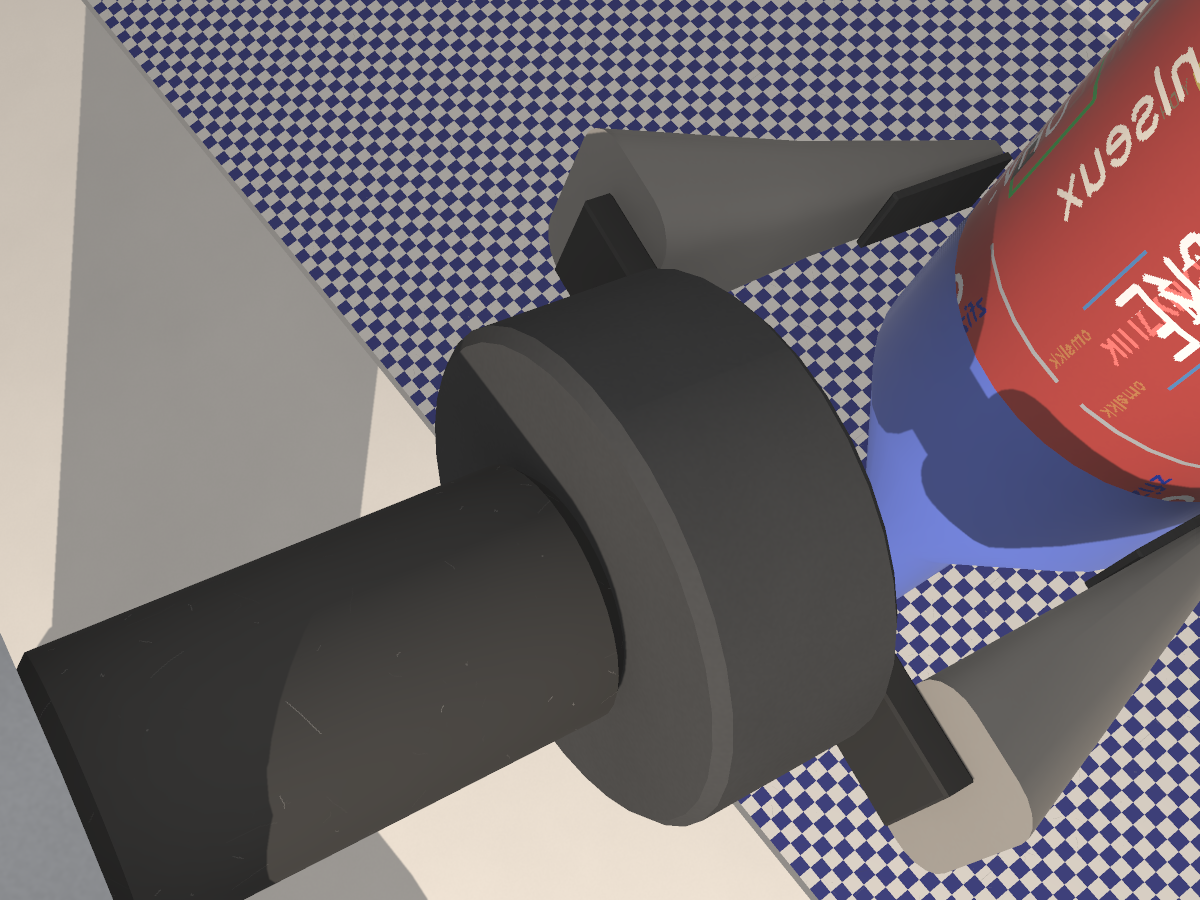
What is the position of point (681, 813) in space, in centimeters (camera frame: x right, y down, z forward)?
(1.2, 5.4, 21.3)

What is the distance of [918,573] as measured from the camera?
13.96 inches

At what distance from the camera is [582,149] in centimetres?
24.9

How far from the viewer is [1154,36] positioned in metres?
0.220

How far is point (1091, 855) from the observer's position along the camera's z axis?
3.847 ft

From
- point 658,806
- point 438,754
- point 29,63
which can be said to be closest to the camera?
point 438,754

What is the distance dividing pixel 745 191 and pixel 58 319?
381mm

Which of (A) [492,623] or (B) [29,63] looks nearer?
(A) [492,623]

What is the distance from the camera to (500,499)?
206 millimetres

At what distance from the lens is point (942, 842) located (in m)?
0.229

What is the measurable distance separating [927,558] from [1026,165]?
11.3cm

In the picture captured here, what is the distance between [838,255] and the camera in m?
1.367

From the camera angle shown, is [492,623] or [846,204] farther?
[846,204]

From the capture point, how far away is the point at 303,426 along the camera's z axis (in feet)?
1.712

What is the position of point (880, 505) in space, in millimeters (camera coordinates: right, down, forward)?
(65, 13, 332)

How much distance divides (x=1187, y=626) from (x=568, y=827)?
911 mm

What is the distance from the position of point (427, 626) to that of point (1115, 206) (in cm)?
12.7

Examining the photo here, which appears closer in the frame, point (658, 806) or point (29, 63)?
point (658, 806)

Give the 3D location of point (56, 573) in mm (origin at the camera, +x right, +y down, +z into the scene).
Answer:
(-196, 44, 516)

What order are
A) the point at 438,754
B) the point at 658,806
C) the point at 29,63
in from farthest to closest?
the point at 29,63, the point at 658,806, the point at 438,754

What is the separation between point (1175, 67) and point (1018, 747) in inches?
4.06

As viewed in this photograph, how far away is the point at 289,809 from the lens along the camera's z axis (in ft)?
0.600

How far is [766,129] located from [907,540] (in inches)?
44.99
